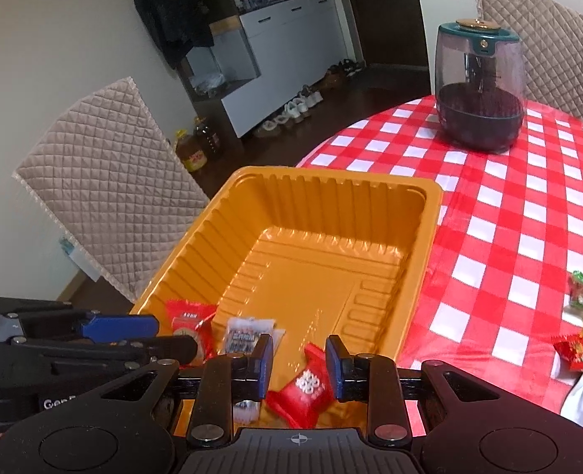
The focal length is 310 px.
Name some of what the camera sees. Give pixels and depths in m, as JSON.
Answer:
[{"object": "dark lidded jar", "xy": [481, 87], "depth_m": 0.288}, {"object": "red candy", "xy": [302, 390], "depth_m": 0.191}]

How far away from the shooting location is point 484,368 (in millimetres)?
188

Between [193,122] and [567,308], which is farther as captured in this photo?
[193,122]

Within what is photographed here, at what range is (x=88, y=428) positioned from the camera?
47 mm

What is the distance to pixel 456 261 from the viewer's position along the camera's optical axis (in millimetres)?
257

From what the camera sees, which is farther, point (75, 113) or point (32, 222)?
point (32, 222)

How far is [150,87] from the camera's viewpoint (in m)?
1.774

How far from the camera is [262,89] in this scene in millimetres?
2119

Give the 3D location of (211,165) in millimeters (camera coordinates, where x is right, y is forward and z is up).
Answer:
(-567, 2148, 514)

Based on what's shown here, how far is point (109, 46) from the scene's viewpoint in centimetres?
143.7

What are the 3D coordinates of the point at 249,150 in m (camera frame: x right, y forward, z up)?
(-0.298, 2.131, 0.608)

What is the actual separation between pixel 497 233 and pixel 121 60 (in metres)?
2.134

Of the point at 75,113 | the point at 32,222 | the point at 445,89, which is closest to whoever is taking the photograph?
the point at 445,89

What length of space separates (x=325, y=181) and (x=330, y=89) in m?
2.622

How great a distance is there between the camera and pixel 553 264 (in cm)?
22.0

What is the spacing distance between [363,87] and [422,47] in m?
0.726

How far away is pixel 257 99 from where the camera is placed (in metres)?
2.114

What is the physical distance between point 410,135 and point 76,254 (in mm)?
1876
